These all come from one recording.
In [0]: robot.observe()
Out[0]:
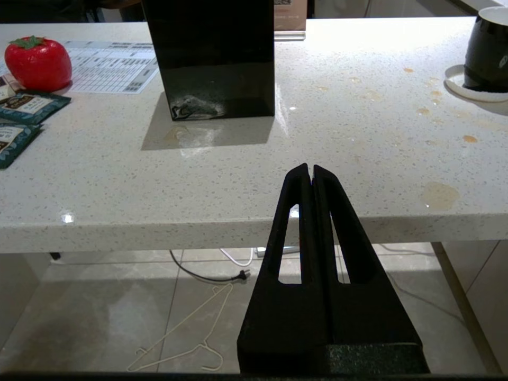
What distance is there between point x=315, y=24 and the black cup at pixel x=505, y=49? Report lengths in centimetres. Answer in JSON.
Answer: {"value_cm": 40.8}
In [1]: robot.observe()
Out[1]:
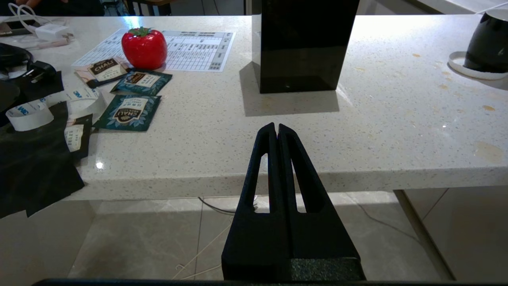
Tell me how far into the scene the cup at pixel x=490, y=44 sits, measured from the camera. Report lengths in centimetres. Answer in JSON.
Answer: {"value_cm": 45.5}
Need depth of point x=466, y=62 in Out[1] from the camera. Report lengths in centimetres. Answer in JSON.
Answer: {"value_cm": 50.5}
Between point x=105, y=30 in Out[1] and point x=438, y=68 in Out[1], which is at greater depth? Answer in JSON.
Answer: {"value": "point x=105, y=30 in Out[1]"}
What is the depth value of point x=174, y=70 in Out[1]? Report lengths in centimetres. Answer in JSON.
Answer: {"value_cm": 49.4}
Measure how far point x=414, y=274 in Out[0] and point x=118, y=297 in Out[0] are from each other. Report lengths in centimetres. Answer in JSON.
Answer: {"value_cm": 106.9}
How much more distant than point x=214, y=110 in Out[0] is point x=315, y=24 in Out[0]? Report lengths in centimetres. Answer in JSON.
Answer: {"value_cm": 28.6}
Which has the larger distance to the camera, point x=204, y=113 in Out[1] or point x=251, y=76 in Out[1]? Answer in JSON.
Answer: {"value": "point x=251, y=76 in Out[1]"}
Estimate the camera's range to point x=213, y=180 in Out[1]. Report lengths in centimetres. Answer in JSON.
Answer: {"value_cm": 30.6}
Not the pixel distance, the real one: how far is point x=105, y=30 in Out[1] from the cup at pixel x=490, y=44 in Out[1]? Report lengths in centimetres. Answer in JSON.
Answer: {"value_cm": 82.6}
